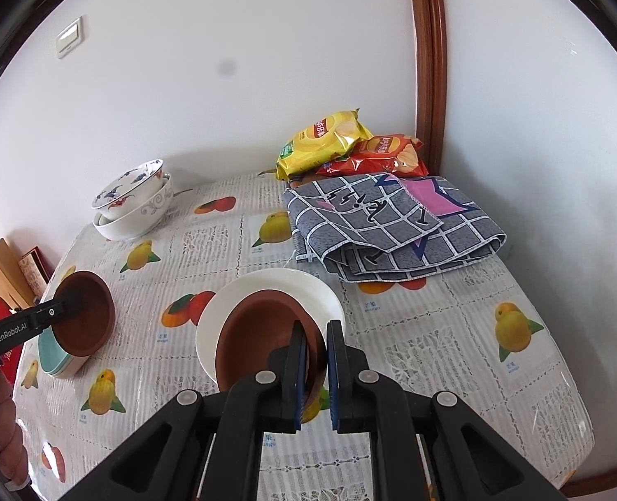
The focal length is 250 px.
distance pixel [266, 164] and pixel [185, 288]
Report lengths in centimetres. Leave out the unit. Answer: 36.1
Between pixel [133, 268] and pixel [469, 390], how far is it in centimetres? Leave out the unit. Answer: 48.7
How far from the camera would you say pixel [404, 230] is in centimetres? Leave out the unit. Answer: 30.1
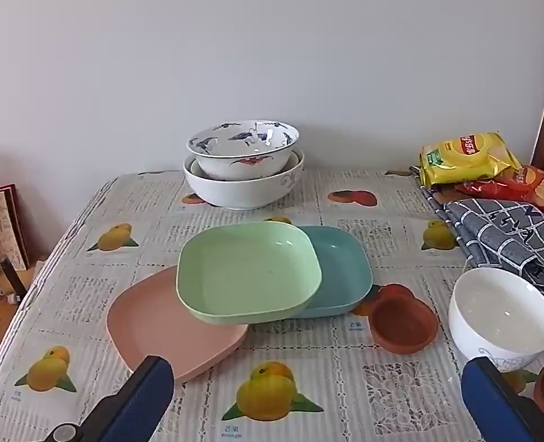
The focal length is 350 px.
distance pixel [167, 418] and pixel [120, 187]
Report lengths in centimetres. Leave out the unit. Answer: 49.2
Between pixel [444, 75] and pixel [119, 424], how far is it in centimetres? Leave out the unit. Answer: 72.8
How far from the camera would you say pixel [119, 424] is in centimetres? Leave out the unit. Answer: 6.7
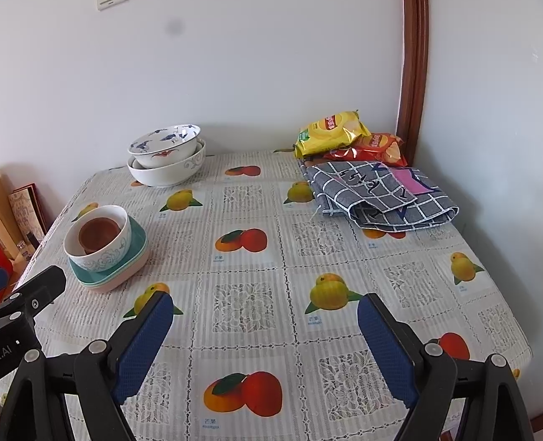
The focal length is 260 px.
distance pixel [247, 226] and pixel [186, 165]
Report lengths in centimetres. Leave out the unit. Answer: 20.5
Between pixel [388, 193] and pixel [285, 237], how far is it in centimetres? Leave out the unit. Answer: 22.6
How far from the camera would you say pixel [298, 291] is in centimetres? Leave out the unit. Answer: 33.7
